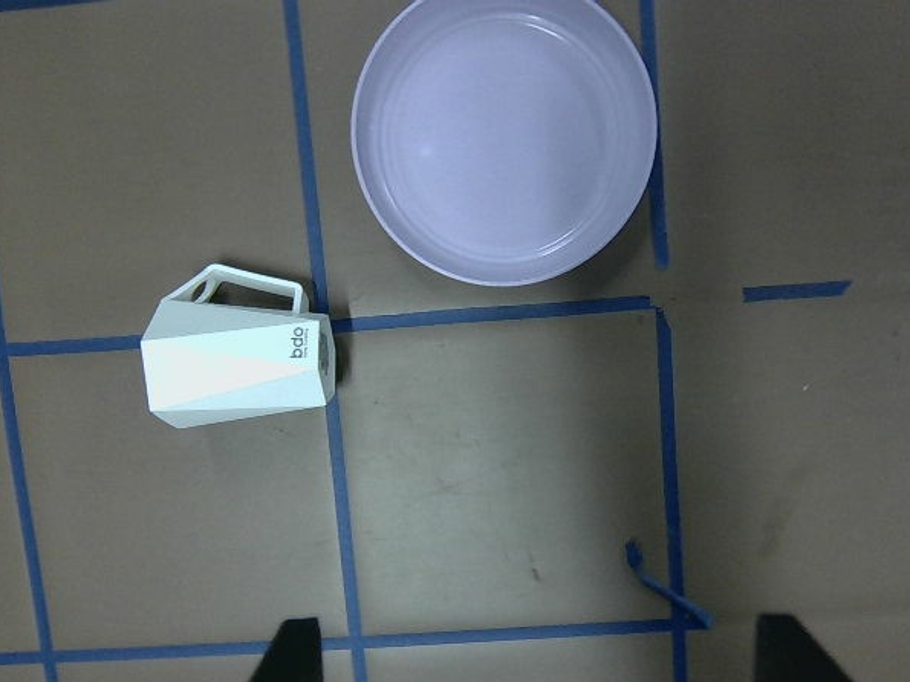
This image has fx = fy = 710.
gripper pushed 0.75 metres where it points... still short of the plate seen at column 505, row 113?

No.

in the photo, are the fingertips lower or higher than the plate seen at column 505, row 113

Lower.

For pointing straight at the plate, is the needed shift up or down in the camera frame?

Up.

